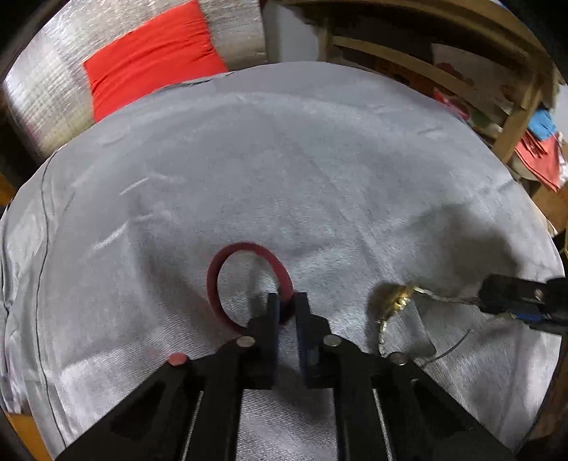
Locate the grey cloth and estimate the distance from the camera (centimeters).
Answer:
[284,170], 18.3 centimeters

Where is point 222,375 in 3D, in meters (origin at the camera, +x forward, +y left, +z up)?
(0.059, 0.019, -0.042)

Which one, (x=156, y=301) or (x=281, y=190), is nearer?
(x=156, y=301)

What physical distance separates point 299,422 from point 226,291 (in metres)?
0.093

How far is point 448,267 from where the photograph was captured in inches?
5.05

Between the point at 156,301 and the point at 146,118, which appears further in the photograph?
the point at 146,118

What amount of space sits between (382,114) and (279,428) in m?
0.325

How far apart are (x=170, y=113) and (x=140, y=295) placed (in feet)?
1.051

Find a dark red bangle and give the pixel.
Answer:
(227,273)

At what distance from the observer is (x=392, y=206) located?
15.7cm

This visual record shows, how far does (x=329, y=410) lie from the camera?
9.4cm

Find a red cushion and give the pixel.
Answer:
[153, 60]

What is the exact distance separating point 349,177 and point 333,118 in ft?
0.306

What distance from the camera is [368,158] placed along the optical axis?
7.24 inches

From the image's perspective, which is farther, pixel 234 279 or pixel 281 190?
pixel 281 190

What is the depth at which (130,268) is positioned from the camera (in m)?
0.152

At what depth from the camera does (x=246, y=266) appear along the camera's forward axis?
0.139 metres

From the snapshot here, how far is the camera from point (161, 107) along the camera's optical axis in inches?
12.28

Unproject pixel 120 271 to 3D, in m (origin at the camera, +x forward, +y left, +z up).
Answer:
(0.153, 0.145, -0.025)

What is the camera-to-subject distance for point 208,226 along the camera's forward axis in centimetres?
16.3

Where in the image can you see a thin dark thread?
(447, 351)
